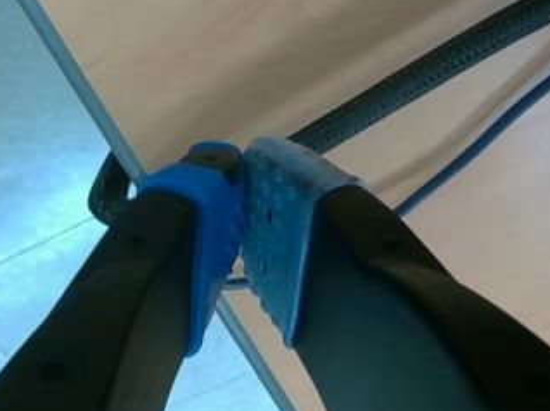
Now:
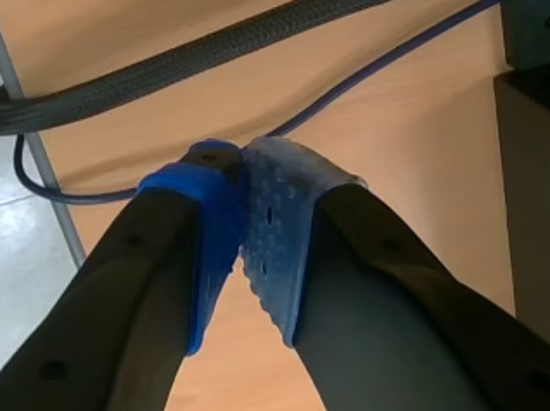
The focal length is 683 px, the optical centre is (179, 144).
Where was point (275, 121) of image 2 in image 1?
[438, 161]
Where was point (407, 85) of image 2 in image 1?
out of view
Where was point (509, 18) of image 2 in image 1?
out of view
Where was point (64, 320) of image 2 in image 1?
on the gripper
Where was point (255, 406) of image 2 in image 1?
out of view
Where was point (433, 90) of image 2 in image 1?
out of view
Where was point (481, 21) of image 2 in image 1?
out of view
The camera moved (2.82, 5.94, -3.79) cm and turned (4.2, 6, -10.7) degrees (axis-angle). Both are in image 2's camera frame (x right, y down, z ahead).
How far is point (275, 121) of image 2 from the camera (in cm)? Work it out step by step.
Match in image 1: (438, 161)
Lens distortion: small
Corrected for the turn = (438, 161) rotated by (-4.2, -6, 10.7) degrees = (349, 250)
Parallax in y = 250 − 121 = 129 px
Pixels from centre = 250 − 144 = 106 px
Depth = (focal length × move down − pixels from centre × move ahead) / parallax = (683 × 5.94 − 106 × (-3.79)) / 129 = (4057.02 − (-401.74)) / 129 = 4458.76 / 129 = 34.6 cm
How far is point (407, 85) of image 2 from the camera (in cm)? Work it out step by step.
Match in image 1: out of view, so can't triangulate
Depth ≈ 34.1 cm
